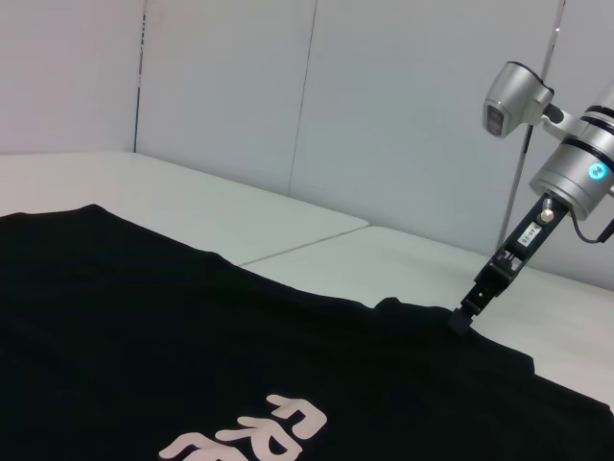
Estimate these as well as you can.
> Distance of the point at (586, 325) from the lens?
Roughly 0.646 m from the viewpoint.
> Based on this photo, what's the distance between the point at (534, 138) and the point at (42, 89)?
My estimate is 0.781 m.
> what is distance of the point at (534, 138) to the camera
0.815 m.
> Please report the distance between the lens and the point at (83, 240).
Approximately 0.634 m.
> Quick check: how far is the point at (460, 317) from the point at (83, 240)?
About 0.398 m, straight-line.
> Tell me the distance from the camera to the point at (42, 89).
Approximately 0.986 m.
